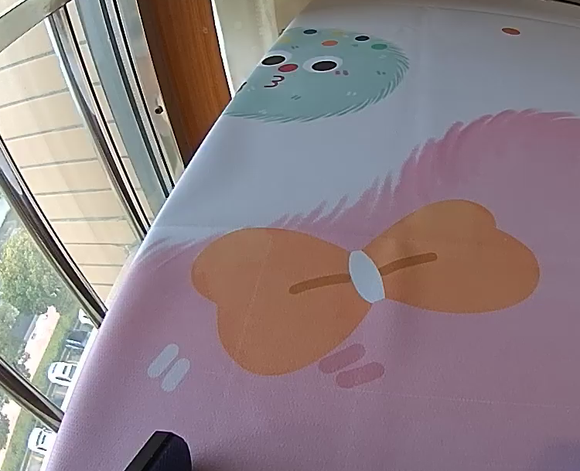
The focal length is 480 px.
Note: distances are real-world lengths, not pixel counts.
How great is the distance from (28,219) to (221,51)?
0.559 feet

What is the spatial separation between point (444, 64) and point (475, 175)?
94 millimetres

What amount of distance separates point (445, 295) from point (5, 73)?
69.5 cm

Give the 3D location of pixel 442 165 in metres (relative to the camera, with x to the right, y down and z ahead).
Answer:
(0.054, -0.026, 0.167)

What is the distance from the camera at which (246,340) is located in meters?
0.123

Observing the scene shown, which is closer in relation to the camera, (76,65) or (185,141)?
(76,65)

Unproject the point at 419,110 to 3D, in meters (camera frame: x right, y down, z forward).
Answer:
(0.053, -0.054, 0.195)

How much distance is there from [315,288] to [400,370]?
0.034 m

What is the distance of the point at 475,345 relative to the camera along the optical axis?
4.50 inches

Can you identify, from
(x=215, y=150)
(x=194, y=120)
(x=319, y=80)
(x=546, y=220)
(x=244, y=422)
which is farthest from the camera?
(x=194, y=120)

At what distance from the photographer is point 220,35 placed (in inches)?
12.01

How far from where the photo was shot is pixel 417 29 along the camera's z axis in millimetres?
264

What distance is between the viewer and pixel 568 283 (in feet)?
0.410

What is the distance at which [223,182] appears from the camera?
170 mm

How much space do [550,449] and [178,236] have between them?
12.5cm

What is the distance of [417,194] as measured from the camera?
0.514ft

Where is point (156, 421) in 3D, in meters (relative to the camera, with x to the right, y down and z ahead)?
(-0.035, 0.044, 0.110)

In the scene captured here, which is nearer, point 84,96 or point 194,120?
point 84,96

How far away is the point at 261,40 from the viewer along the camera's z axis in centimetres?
31.0

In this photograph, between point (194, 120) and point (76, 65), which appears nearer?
point (76, 65)

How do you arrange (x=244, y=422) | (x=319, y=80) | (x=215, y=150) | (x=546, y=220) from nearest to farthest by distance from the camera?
(x=244, y=422) → (x=546, y=220) → (x=215, y=150) → (x=319, y=80)

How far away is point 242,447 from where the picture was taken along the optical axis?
0.337ft

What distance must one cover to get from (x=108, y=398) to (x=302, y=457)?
5.5cm
